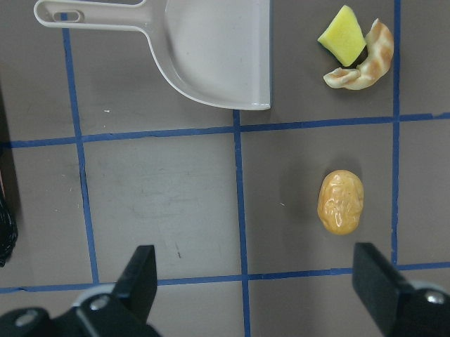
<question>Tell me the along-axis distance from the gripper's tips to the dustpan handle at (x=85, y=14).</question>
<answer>27.8 cm.</answer>
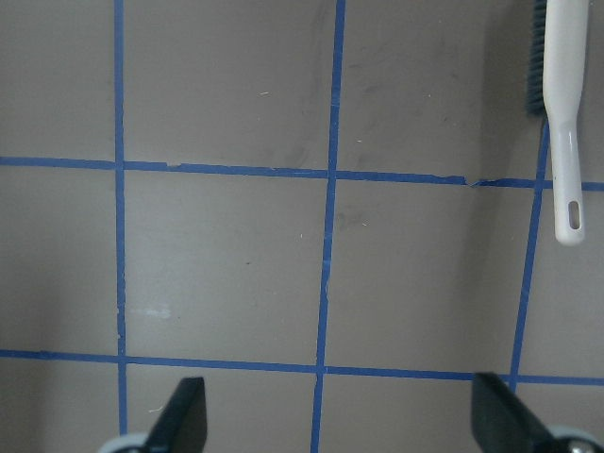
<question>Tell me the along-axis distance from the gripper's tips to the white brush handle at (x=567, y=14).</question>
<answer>28.7 cm.</answer>
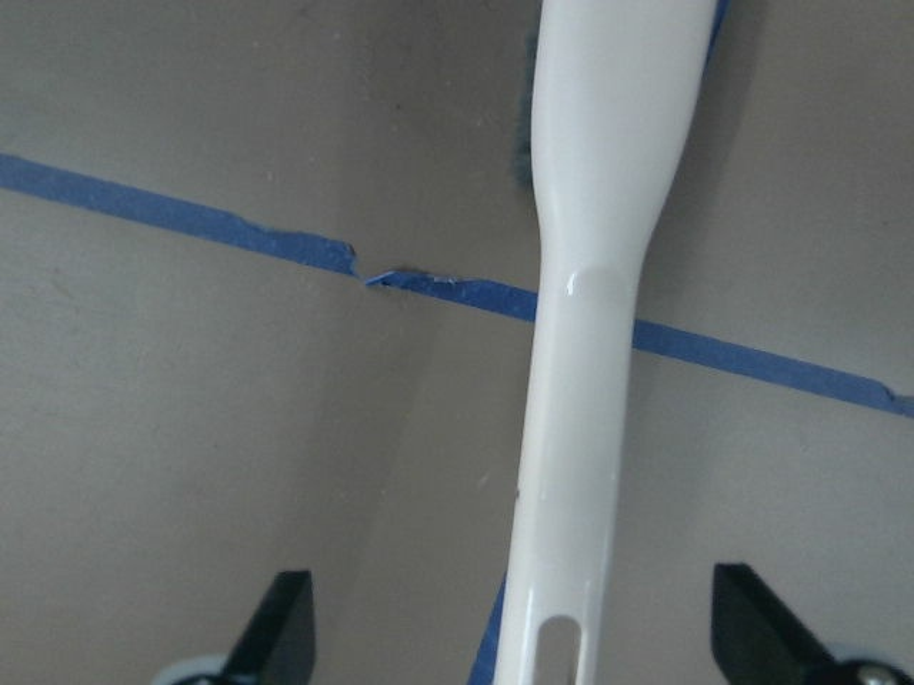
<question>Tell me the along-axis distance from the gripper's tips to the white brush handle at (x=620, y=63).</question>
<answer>0.9 cm.</answer>
